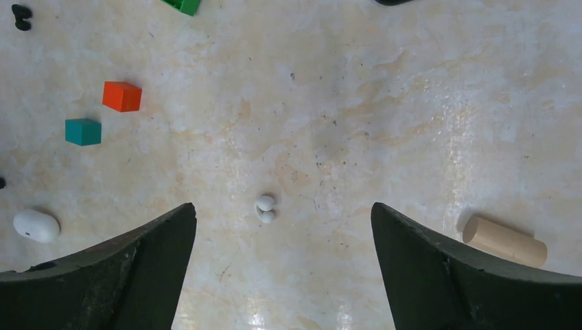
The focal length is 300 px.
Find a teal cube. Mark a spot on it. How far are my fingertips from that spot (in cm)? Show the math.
Where the fingertips would meet: at (283, 208), depth: about 14.9 cm
Teal cube: at (82, 128), depth: about 32.5 cm
Forward = object depth - fingertip depth = 32.5 - 14.9 = 17.6 cm
Right of the fingertips: about -22.7 cm
Down from the fingertips: about -6.3 cm
Total distance = sqrt(forward^2 + right^2 + down^2) = sqrt(17.6^2 + (-22.7)^2 + (-6.3)^2) = 29.4 cm
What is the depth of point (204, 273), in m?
0.352
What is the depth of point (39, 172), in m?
0.400
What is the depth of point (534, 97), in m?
0.215
